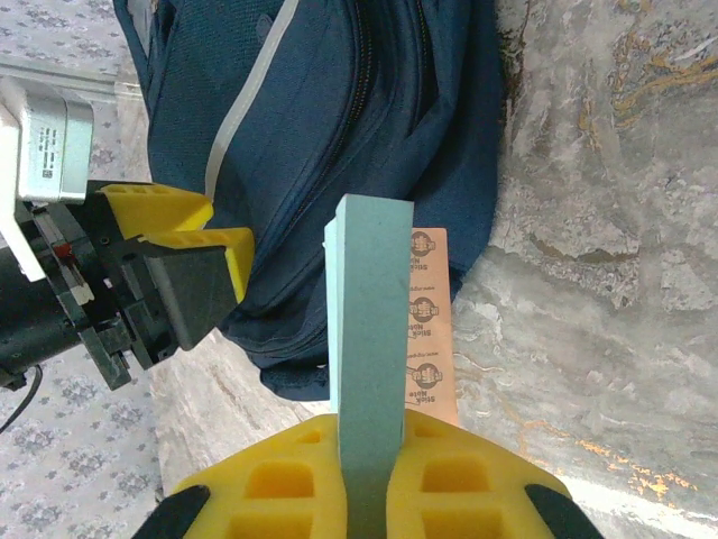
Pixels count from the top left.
- Out of the surface at [616, 47] and the surface at [110, 300], which is closer in?
- the surface at [616, 47]
- Report the depth value at the surface at [392, 422]. (in inches)
- 2.8 inches
- Can you estimate how far the surface at [110, 300] is from the surface at [570, 233] in inches?
- 7.5 inches
- depth check: the surface at [120, 454] vs the surface at [456, 60], which is farther
- the surface at [120, 454]
- depth from camera for the surface at [577, 392]
(in inches)
- 6.7 inches
- Compute the depth of the surface at [570, 233] in camera coordinates. (in inches)
- 6.5 inches
